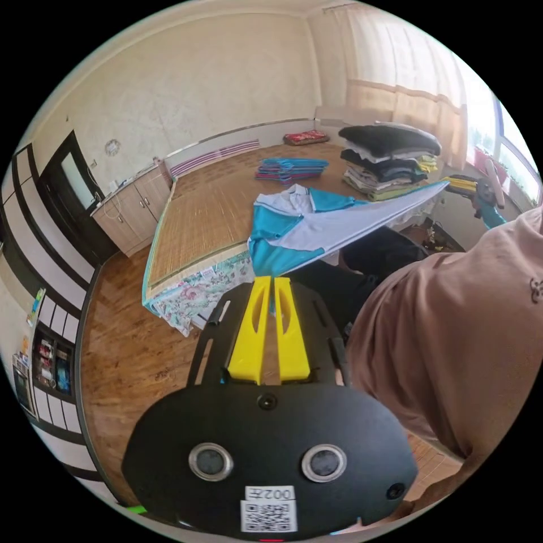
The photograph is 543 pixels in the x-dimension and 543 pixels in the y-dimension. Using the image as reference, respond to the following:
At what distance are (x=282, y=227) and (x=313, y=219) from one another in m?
0.141

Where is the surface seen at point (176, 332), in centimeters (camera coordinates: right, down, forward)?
(-76.6, 44.0, 105.6)

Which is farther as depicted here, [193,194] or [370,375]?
[193,194]

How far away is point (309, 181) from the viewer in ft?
3.059

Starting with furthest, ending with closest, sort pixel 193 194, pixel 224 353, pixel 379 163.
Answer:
1. pixel 193 194
2. pixel 379 163
3. pixel 224 353

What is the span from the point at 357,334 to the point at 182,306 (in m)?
0.714

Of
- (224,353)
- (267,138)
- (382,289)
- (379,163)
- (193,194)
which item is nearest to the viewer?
(224,353)

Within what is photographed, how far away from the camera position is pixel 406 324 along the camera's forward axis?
190 mm

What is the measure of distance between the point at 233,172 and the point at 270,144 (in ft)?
4.178

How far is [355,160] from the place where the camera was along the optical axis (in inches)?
26.93

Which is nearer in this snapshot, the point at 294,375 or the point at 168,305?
the point at 294,375

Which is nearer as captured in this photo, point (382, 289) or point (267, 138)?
point (382, 289)

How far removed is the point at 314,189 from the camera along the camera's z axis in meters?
0.751

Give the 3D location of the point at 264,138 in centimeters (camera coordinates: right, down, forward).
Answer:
(-15.6, -208.5, 188.0)

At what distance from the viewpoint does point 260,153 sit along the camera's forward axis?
5.670 ft

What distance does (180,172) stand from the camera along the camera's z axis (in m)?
1.761

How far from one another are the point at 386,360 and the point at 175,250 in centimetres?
87.6

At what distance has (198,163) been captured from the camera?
1781 millimetres

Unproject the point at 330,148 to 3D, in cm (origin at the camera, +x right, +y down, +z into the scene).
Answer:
(72.2, -164.7, 159.4)

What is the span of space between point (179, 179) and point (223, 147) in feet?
2.482

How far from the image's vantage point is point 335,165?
1.126 m

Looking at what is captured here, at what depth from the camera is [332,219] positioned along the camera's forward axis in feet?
2.076

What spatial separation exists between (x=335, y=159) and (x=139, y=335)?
2.453 metres
